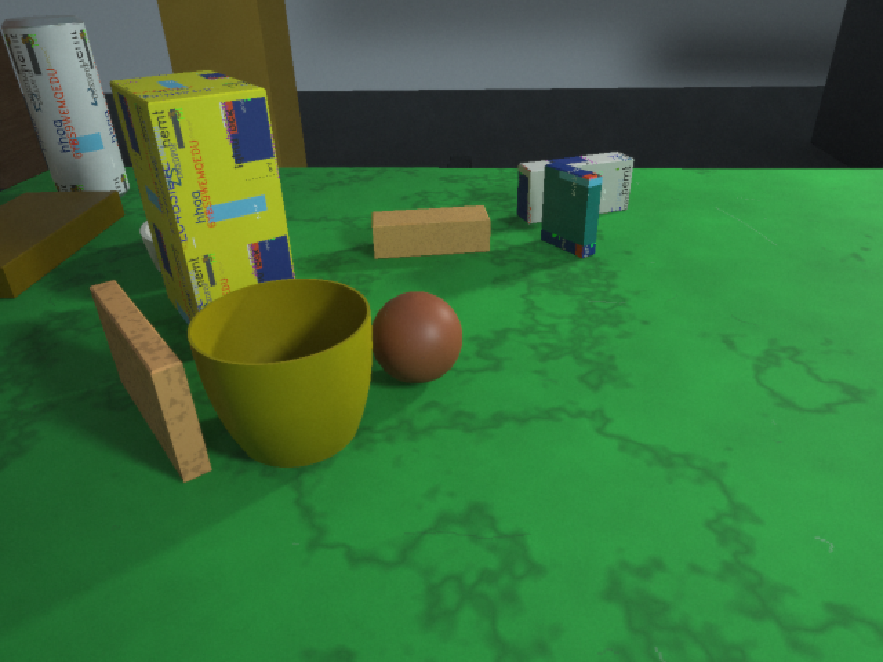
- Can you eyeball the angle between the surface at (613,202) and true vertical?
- 0°
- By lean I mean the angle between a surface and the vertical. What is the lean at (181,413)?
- 0°
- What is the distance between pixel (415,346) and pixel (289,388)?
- 6 cm
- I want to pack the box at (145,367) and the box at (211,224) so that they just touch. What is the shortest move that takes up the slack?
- 3 cm
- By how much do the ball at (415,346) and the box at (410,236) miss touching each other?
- 11 cm
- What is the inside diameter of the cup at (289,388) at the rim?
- 6 cm
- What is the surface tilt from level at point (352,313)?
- 87°
